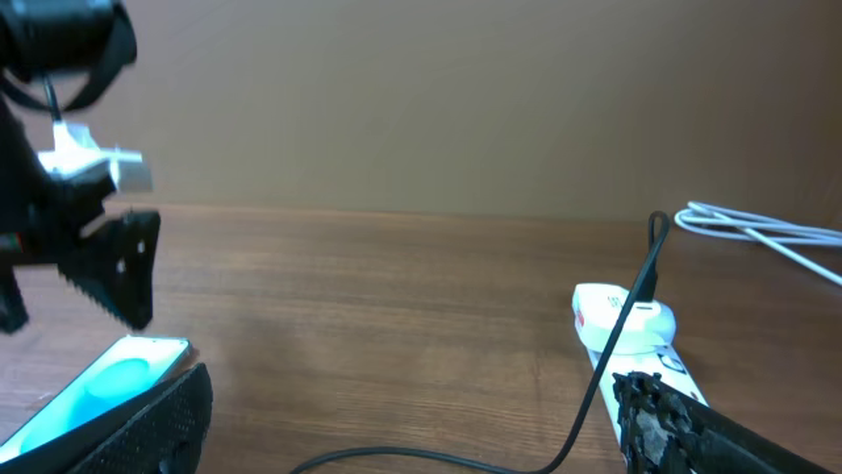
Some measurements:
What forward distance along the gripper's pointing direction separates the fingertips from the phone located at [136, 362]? 19.5 cm
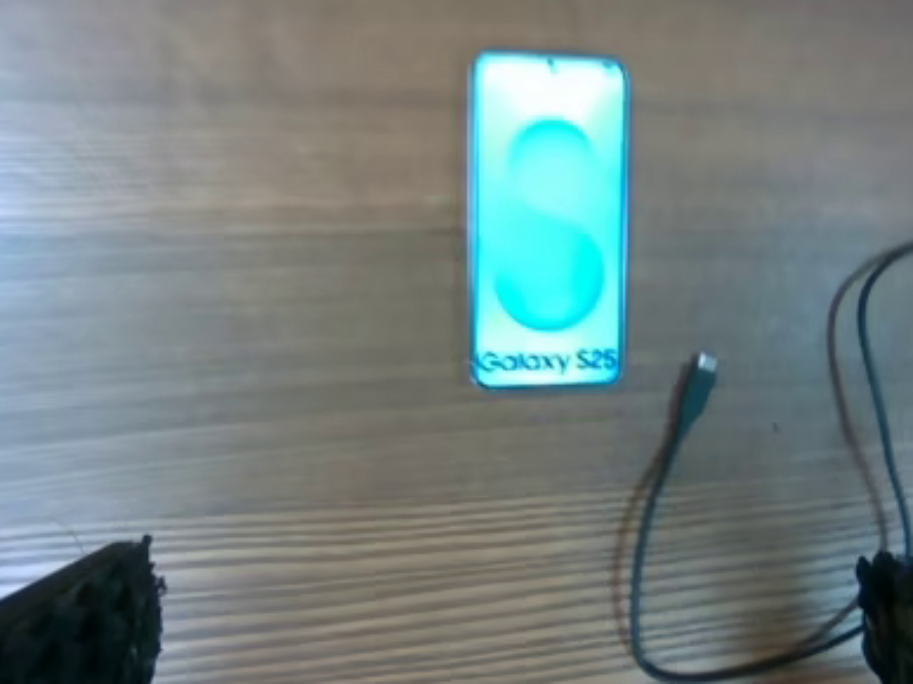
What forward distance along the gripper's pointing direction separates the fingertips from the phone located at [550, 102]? 27.0 cm
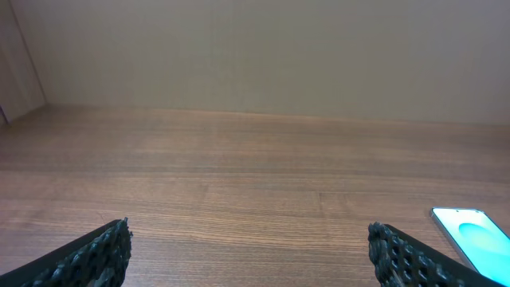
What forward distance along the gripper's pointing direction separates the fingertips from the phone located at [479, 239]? 15.5 cm
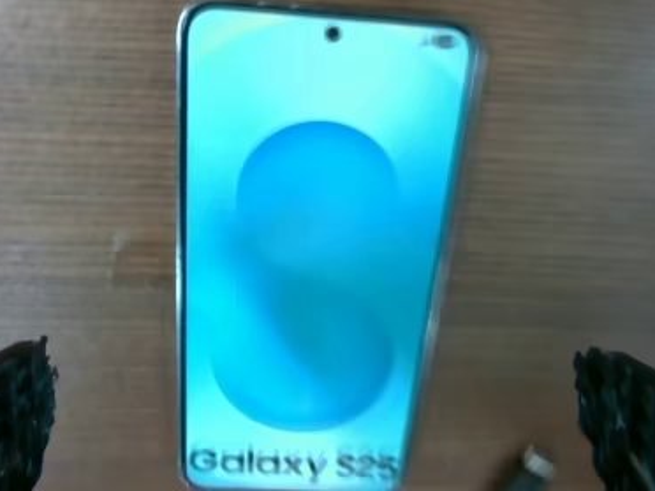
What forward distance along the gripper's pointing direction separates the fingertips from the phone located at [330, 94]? 6.2 cm
